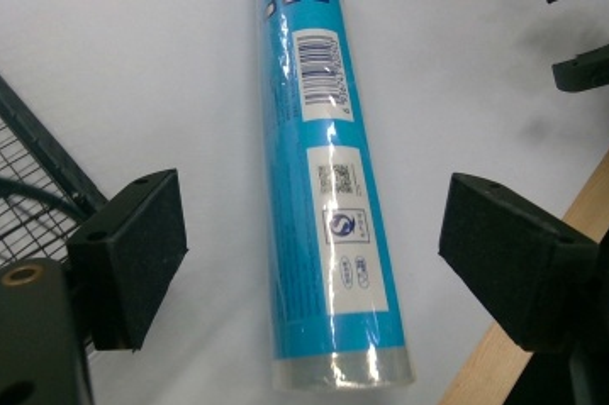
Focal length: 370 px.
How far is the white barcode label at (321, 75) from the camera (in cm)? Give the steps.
True size ≈ 2.4 cm
Edges: (299, 78), (345, 73)
Size in pixels = sqrt((345 - 299)^2 + (78 - 73)^2) = 46 px
Distance = focal length * true size / size in pixels = 370 * 2.4 / 46 = 19.3 cm
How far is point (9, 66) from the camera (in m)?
0.245
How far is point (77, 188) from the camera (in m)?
0.196
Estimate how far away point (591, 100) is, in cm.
26.9
